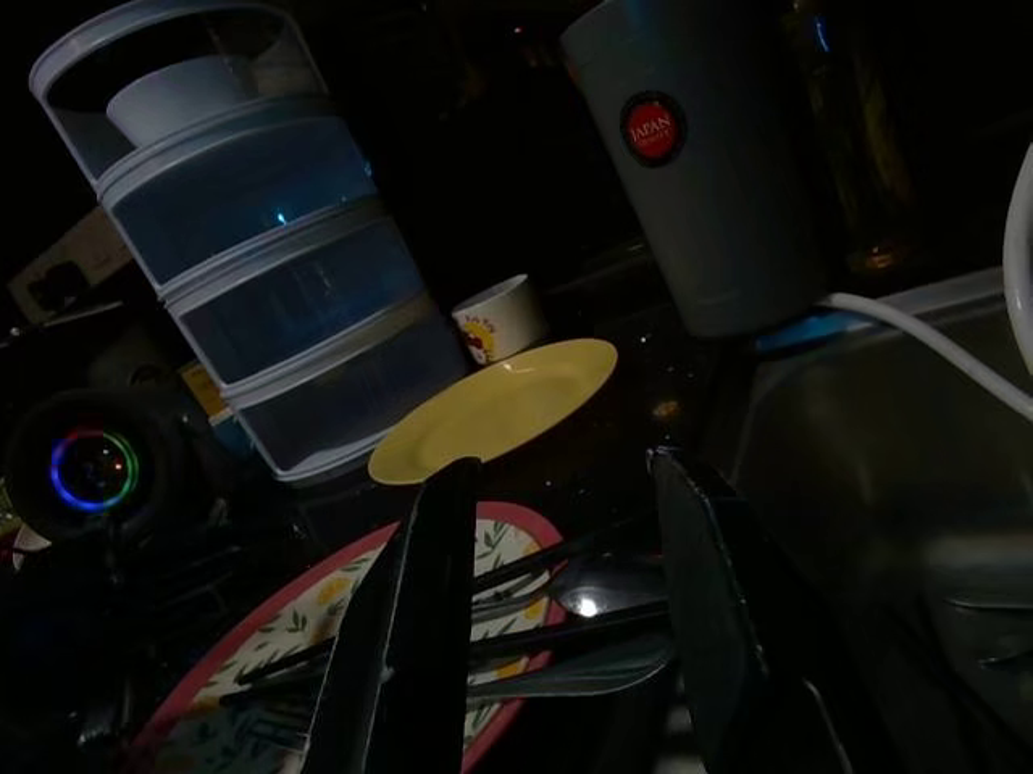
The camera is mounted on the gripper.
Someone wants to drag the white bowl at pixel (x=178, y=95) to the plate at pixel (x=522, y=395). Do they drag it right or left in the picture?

right

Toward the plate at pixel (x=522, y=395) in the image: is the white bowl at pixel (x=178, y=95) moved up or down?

down

